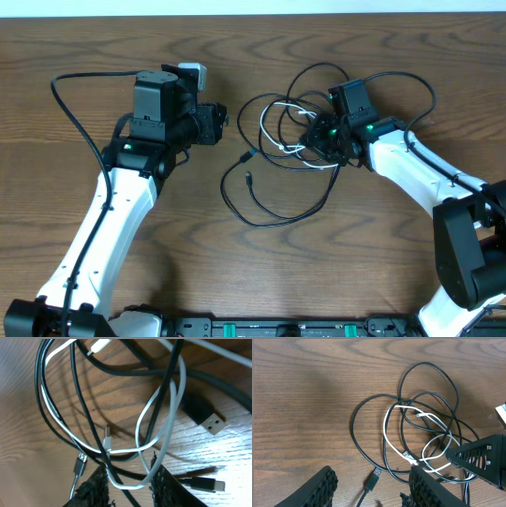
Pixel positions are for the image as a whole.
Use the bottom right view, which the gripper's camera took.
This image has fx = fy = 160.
Aligning the claw with the small black plug at (372,478) in the end effector's frame takes 1 mm to the right and 137 mm down.
